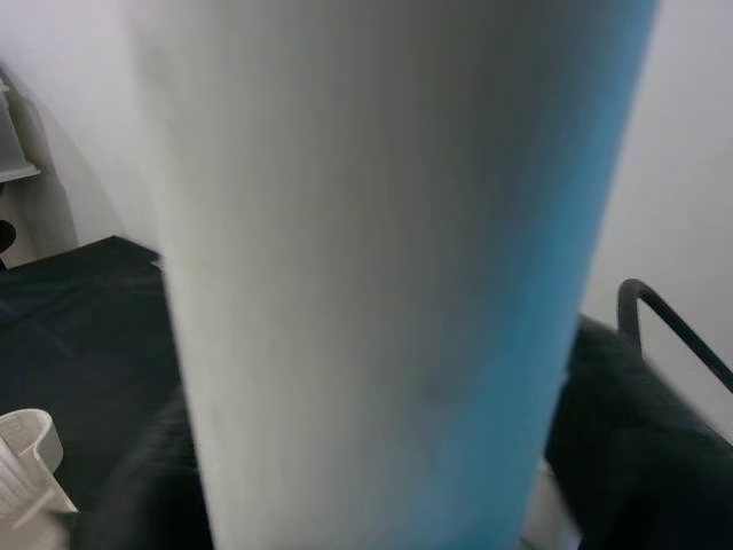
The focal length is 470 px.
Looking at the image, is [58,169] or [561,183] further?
[58,169]

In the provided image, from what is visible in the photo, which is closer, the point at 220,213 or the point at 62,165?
the point at 220,213

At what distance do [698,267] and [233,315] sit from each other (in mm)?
403

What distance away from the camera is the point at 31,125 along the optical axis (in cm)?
85.6

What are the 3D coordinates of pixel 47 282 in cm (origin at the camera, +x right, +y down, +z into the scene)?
(-50.3, 1.3, 74.9)

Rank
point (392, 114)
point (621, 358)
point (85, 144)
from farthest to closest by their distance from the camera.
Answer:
point (85, 144) → point (621, 358) → point (392, 114)

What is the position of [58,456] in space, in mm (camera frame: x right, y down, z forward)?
(-243, 146, 376)

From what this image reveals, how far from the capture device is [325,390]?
0.061 m

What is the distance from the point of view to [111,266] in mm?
779

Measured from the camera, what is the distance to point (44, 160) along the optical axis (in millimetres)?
872

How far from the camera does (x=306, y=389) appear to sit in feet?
0.201

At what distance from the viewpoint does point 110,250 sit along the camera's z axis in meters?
0.804

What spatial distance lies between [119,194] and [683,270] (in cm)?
82.0

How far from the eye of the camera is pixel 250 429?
0.065 meters

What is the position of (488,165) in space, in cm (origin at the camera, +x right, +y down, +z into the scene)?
(1.4, -1.2, 5.2)

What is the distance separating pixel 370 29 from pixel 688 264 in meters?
0.401

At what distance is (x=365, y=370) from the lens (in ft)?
0.198

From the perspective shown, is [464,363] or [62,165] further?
[62,165]

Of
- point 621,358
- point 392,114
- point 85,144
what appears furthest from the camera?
point 85,144

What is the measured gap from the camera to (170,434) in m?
0.070

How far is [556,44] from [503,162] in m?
0.013

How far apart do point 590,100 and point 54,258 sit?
915 millimetres
